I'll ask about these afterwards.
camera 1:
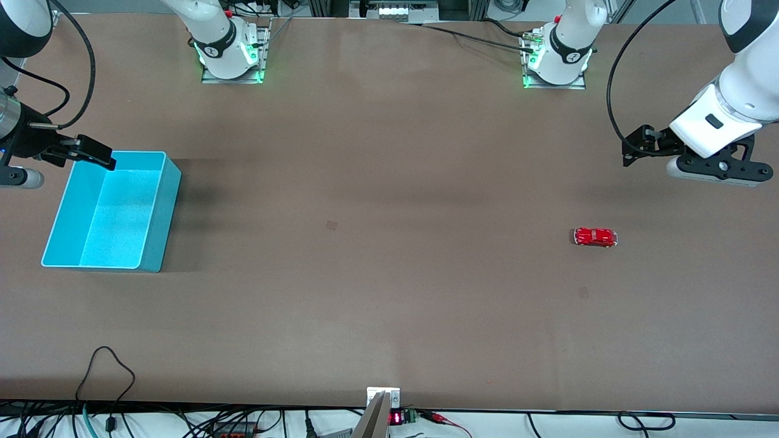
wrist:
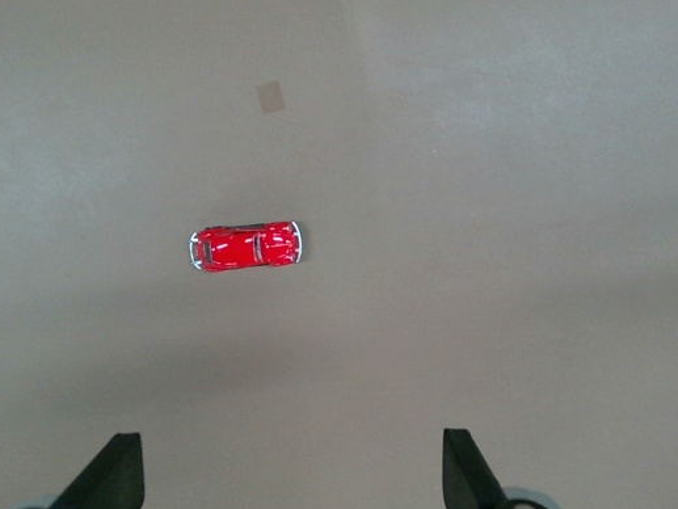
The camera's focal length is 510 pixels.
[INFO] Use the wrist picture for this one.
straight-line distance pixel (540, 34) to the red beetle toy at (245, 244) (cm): 36.6
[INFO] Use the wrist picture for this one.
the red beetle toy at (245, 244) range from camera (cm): 51.9
